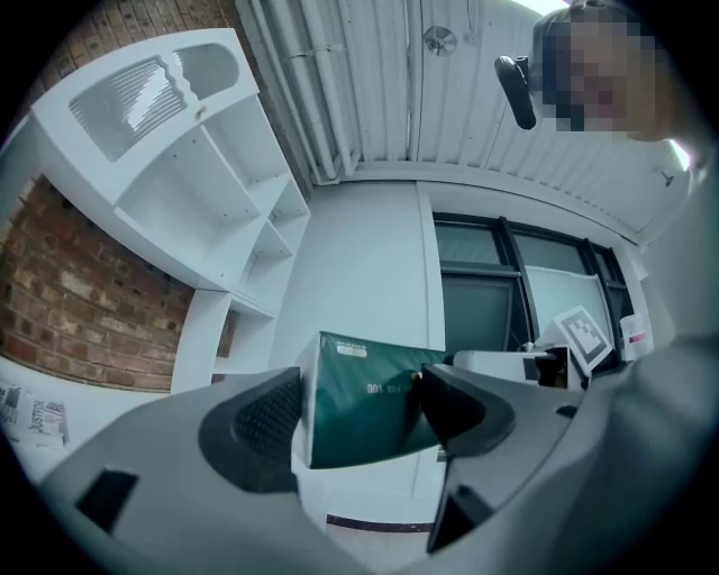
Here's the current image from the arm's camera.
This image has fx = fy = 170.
1. Roughly how far is point (407, 144) from point (478, 356) in the actual scene?
approx. 187.0 centimeters
2. Depth of point (478, 356) from the viewer?
approx. 12.3 centimeters
3. Give me the range from the camera to point (321, 440).
approx. 6.1 centimeters
4. How far from point (256, 252) is point (289, 203)?
approx. 33.2 centimeters
5. i need the depth for point (407, 144)
approx. 129.4 centimeters
6. As seen in the photo, which lies farther from the camera: point (256, 252) or point (318, 256)?
point (318, 256)
7. How much extra depth does point (407, 133) have over point (289, 203)?
approx. 31.4 centimeters
